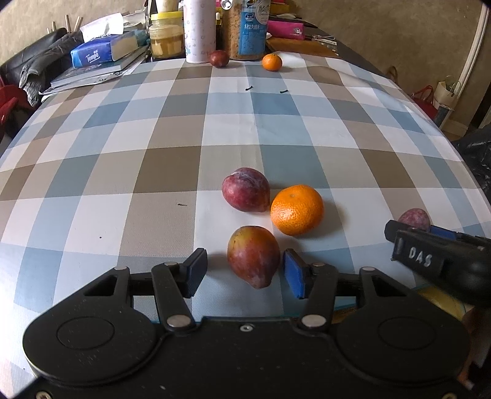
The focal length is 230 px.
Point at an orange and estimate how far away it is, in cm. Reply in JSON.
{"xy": [296, 209], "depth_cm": 15.9}
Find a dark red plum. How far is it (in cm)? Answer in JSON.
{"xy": [246, 189], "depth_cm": 17.2}
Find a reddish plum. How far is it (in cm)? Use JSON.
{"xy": [253, 255], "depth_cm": 13.8}
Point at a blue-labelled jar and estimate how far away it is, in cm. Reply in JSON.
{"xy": [247, 29], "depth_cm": 35.0}
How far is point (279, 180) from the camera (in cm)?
21.6
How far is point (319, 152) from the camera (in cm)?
24.5
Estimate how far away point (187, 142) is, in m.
0.242
